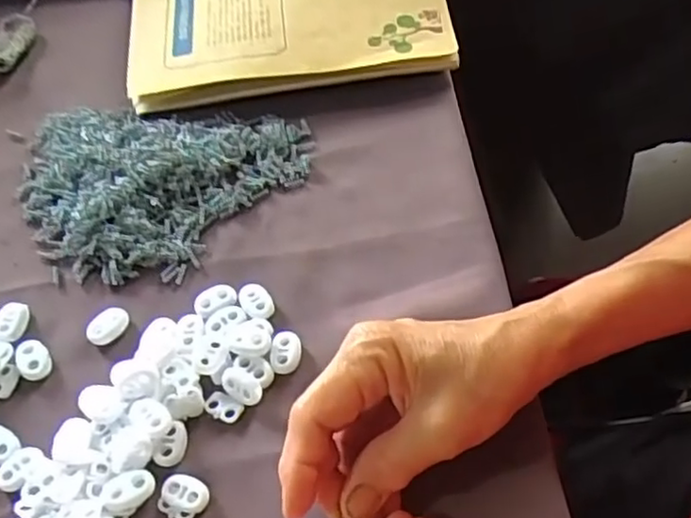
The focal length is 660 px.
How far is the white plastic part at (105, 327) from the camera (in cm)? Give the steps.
Endpoints: (89, 342), (126, 311)
Real size: about 2.5 cm
Apparent size = sqrt((126 - 89)^2 + (342 - 311)^2) = 48 px
Distance = focal length * real size / apparent size = 660 * 2.5 / 48 = 34.4 cm
